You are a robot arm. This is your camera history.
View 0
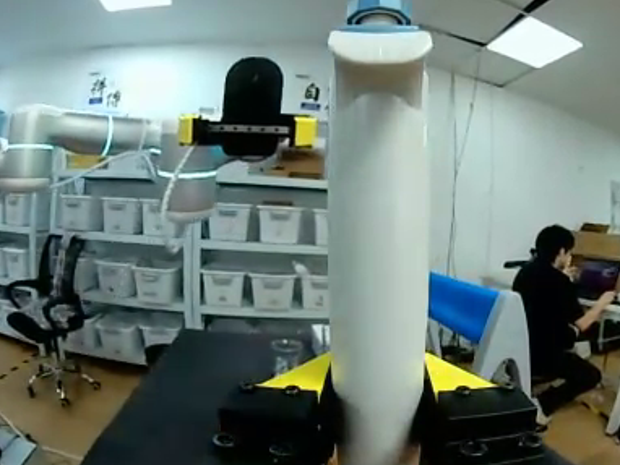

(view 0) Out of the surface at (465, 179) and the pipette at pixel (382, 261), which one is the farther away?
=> The surface at (465, 179) is more distant.
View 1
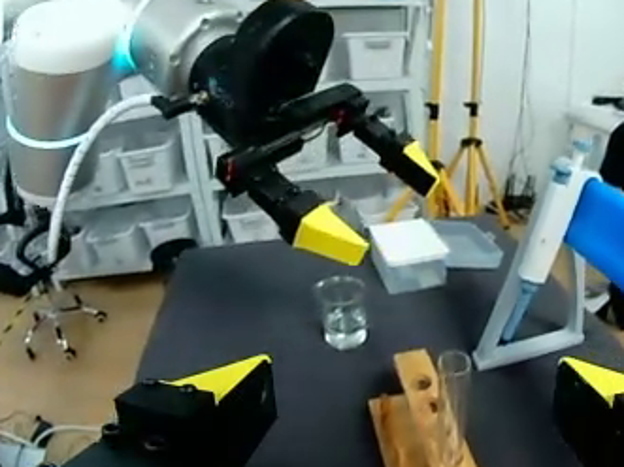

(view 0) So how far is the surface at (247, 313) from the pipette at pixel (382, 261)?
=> My estimate is 2.17 m.
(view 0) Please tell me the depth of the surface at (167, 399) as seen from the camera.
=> It's 0.56 m away.
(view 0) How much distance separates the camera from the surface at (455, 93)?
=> That's 2.79 m.
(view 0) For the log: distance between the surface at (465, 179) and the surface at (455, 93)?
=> Best guess: 0.83 m.
